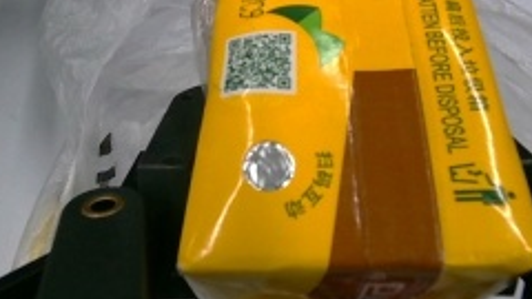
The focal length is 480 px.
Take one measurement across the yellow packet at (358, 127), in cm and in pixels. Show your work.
Actual size ≈ 4.6 cm
Opposite edges: (202, 127), (508, 127)
Apparent size = 508 − 202 = 306 px
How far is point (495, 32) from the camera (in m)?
0.183
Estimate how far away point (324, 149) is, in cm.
6.9
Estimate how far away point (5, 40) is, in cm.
27.8
